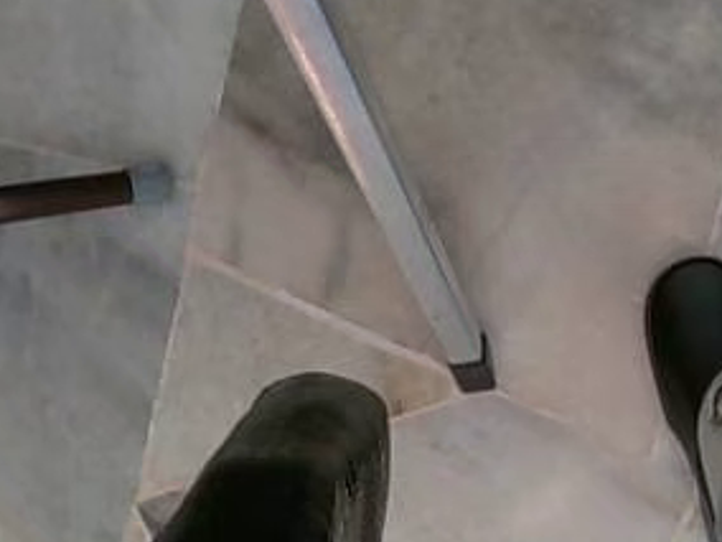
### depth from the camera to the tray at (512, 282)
I can't spot any tray.

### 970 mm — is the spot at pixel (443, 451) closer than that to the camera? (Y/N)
Y

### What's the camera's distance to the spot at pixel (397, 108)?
about 636 mm

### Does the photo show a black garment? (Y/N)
N

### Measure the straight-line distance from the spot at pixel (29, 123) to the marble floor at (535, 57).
about 322 mm

